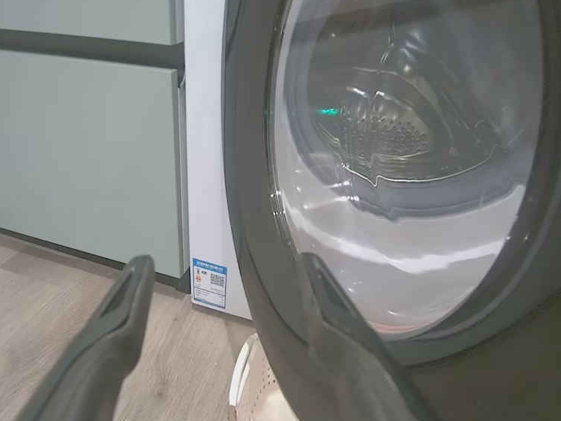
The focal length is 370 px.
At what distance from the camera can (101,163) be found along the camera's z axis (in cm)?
59.1

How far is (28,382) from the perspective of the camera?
58.3cm

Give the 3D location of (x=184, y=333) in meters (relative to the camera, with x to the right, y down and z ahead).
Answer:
(-0.185, 0.238, 0.691)

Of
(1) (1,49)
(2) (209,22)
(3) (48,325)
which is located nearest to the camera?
(2) (209,22)

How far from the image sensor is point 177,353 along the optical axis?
651 mm

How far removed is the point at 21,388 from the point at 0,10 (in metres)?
0.607

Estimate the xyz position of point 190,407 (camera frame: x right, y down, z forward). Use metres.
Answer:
(-0.145, 0.318, 0.570)

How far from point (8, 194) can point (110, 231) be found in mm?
246

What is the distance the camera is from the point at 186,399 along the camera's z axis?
1.902 feet

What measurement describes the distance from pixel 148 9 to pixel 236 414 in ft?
1.643

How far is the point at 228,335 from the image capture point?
2.284 feet

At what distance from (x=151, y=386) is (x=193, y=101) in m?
0.469

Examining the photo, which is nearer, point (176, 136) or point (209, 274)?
point (176, 136)

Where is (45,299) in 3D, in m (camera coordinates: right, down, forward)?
(-0.509, 0.194, 0.738)

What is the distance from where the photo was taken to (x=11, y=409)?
542mm

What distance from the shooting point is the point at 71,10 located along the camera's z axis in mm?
462

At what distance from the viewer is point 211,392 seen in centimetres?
59.4

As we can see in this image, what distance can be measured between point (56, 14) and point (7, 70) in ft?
0.505

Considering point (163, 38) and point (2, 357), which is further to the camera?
point (2, 357)

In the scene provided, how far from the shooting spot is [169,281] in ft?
2.535

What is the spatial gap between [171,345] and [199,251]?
7.67 inches

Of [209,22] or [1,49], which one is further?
[1,49]

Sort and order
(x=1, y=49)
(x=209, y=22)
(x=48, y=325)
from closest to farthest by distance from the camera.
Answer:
(x=209, y=22) → (x=1, y=49) → (x=48, y=325)
